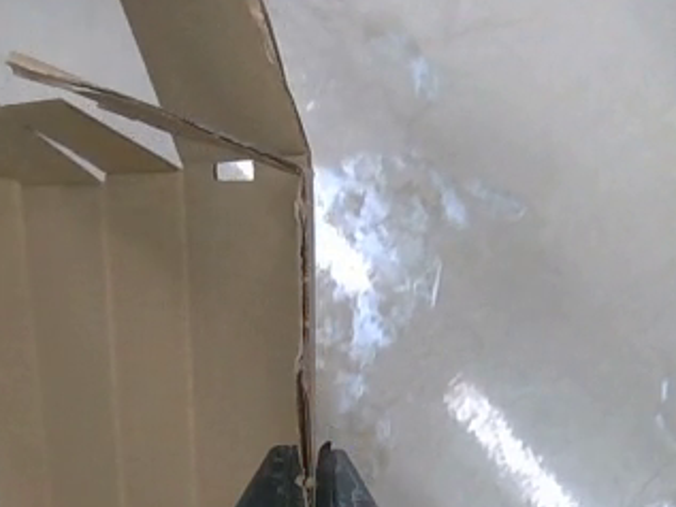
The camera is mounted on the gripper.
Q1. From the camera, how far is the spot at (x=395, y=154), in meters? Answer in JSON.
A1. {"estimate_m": 0.424}

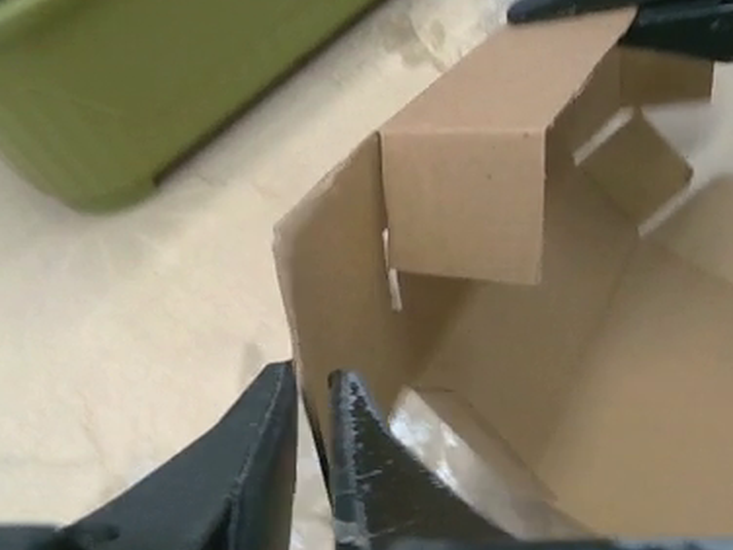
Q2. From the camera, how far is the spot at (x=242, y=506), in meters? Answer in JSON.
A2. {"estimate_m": 0.082}

